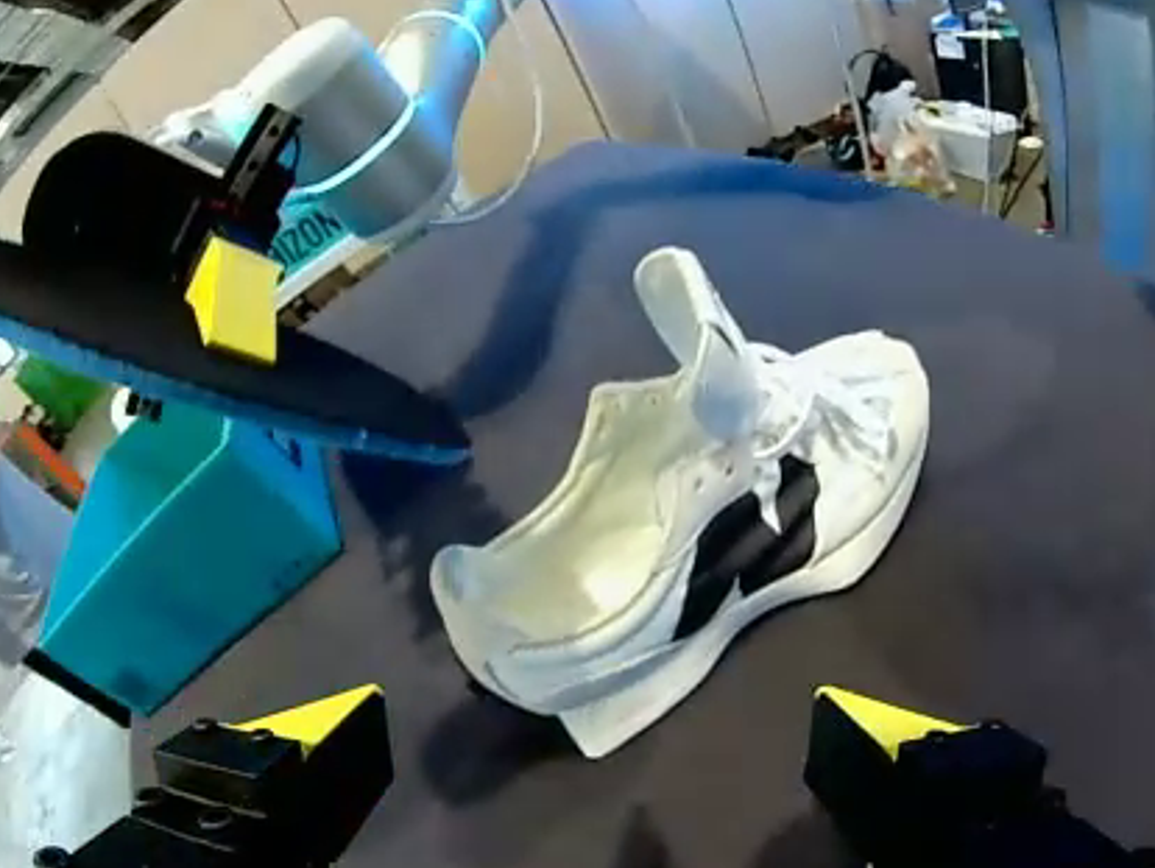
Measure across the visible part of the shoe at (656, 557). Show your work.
Actual size ≈ 19.7 cm
Opposite edges: (549, 712), (798, 354)
Size in pixels = √((798 − 549)² + (712 − 354)²) = 436 px
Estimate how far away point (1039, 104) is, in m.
0.53
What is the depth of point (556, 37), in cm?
173.2
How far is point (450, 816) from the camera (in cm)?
27.4
